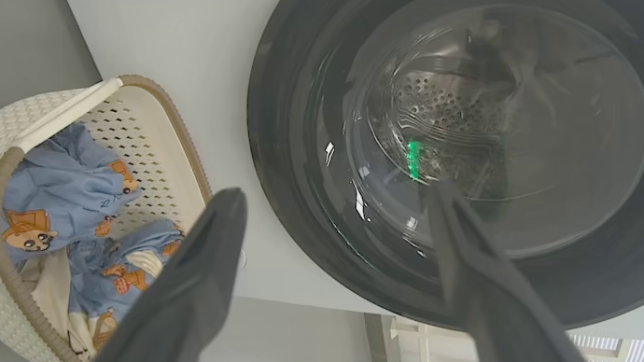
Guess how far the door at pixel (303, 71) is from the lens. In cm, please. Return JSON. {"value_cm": 42.5}
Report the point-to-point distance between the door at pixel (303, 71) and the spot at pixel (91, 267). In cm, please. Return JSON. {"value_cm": 30.5}
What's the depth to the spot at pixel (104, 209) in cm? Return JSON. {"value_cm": 46.7}
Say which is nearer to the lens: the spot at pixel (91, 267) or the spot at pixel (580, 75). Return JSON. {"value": "spot at pixel (580, 75)"}
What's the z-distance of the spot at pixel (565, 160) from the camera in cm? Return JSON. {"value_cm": 47.6}
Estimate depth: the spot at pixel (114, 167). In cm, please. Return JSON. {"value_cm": 50.7}
